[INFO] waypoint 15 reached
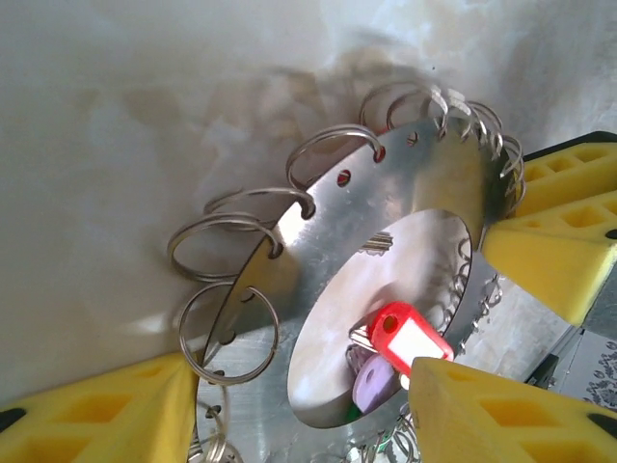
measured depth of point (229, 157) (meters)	0.08
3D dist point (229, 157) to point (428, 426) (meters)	0.07
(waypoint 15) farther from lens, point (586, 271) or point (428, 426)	point (586, 271)
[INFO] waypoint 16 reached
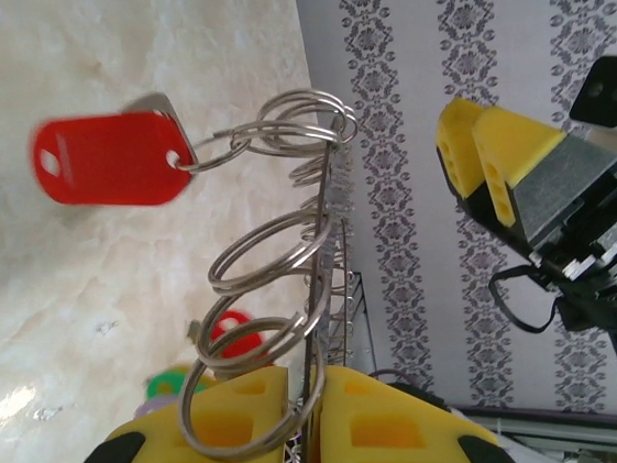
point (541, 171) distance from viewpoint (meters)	0.21
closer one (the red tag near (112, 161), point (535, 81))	red tag near (112, 161)
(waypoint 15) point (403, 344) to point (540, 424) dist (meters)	0.08
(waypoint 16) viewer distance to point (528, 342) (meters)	0.72
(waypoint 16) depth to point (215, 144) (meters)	0.37
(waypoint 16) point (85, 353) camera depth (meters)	0.24
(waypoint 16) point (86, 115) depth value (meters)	0.25
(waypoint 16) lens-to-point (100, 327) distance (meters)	0.25
